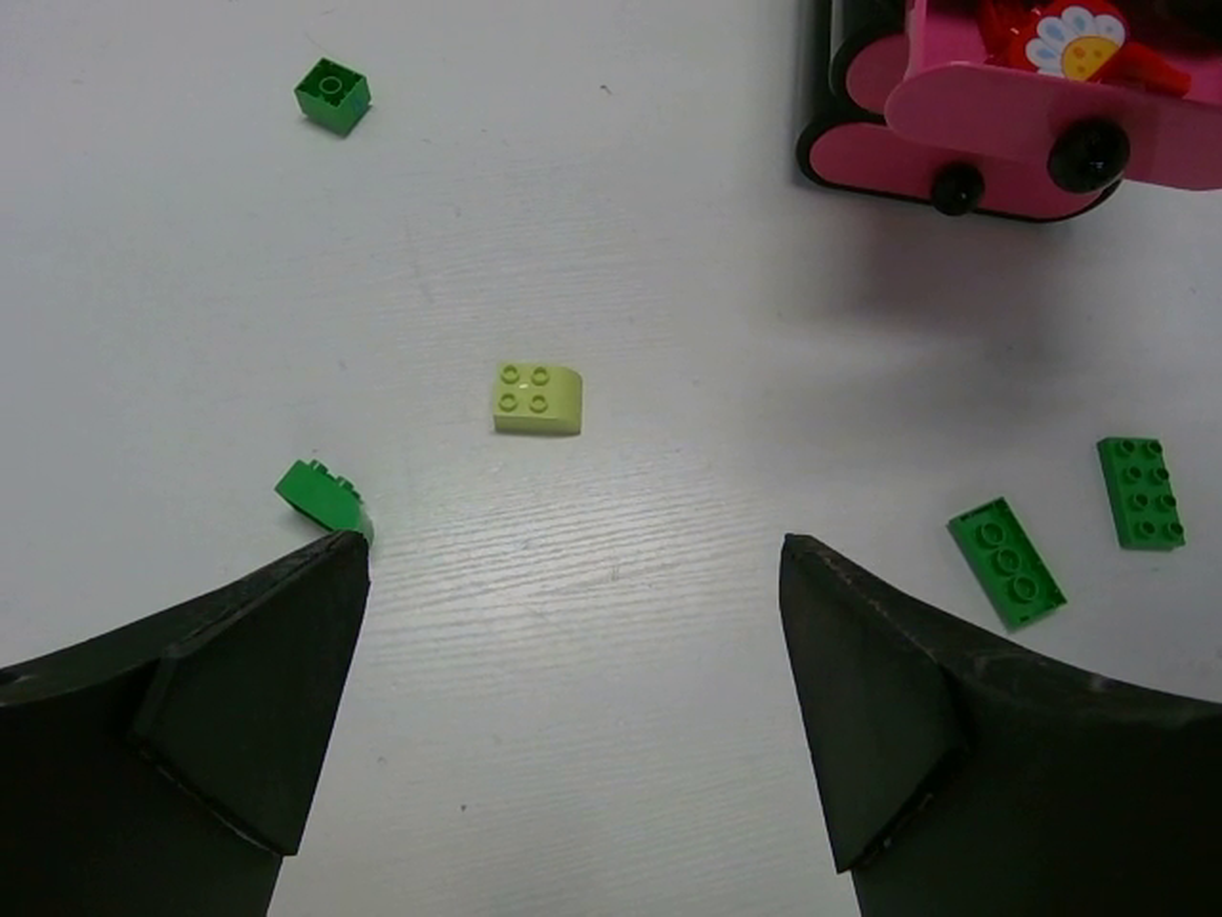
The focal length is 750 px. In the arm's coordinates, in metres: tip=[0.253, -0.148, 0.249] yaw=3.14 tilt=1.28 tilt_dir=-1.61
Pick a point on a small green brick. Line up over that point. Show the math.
Small green brick: pixel (321, 495)
Spot straight below the gripper: (533, 685)
Gap right in the image ≈ -0.106 m
Gap up in the image ≈ 0.083 m
Image right, in the arm's axes = (cos(yaw), sin(yaw)) = (cos(3.14), sin(3.14)) = (-1.000, 0.002)
Image up, in the arm's axes = (-sin(yaw), cos(yaw)) = (-0.002, -1.000)
Move = gap right × image right + gap up × image up = -0.106 × (-1.000, 0.002) + 0.083 × (-0.002, -1.000) = (0.106, -0.083) m
New position = tip + move = (0.253, -0.148) + (0.106, -0.083) = (0.359, -0.231) m
Distance to move = √(0.106² + (-0.083)²) = 0.135 m
Lined up to begin with (within 0.02 m)? 0.135 ≥ 0.02, so no
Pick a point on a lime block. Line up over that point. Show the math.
Lime block: pixel (537, 400)
Spot straight below the gripper: (533, 685)
Gap right in the image ≈ -0.003 m
Gap up in the image ≈ 0.143 m
Image right, in the arm's axes = (cos(yaw), sin(yaw)) = (cos(3.14), sin(3.14)) = (-1.000, 0.002)
Image up, in the arm's axes = (-sin(yaw), cos(yaw)) = (-0.002, -1.000)
Move = gap right × image right + gap up × image up = -0.003 × (-1.000, 0.002) + 0.143 × (-0.002, -1.000) = (0.003, -0.143) m
New position = tip + move = (0.253, -0.148) + (0.003, -0.143) = (0.256, -0.291) m
Distance to move = √(0.003² + (-0.143)²) = 0.143 m
Lined up to begin with (within 0.02 m)? 0.143 ≥ 0.02, so no
